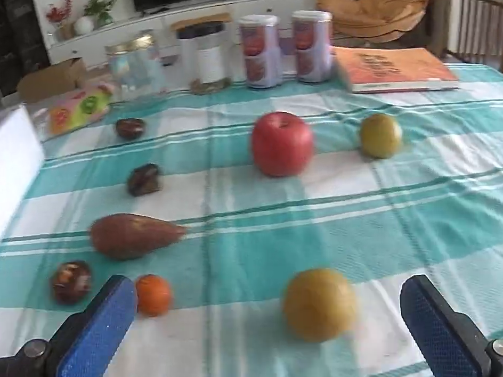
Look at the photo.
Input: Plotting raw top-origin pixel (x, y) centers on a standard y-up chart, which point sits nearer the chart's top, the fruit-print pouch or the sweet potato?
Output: The sweet potato.
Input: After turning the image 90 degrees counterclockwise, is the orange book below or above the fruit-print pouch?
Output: Above.
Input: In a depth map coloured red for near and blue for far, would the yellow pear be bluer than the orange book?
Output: No.
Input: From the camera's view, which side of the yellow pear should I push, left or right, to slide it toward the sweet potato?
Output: Right.
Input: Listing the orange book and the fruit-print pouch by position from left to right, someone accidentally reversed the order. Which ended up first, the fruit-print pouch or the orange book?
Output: The orange book.
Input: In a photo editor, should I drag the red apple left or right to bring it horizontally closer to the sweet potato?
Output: Left.
